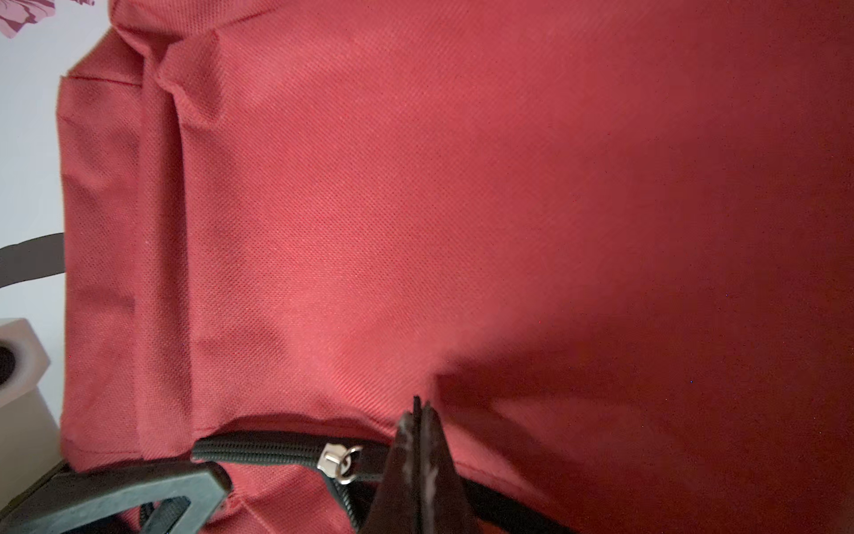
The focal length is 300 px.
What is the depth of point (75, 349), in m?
0.132
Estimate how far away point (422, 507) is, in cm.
6.6
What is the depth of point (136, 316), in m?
0.124
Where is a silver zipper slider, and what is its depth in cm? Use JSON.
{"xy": [336, 457], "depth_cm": 10.9}
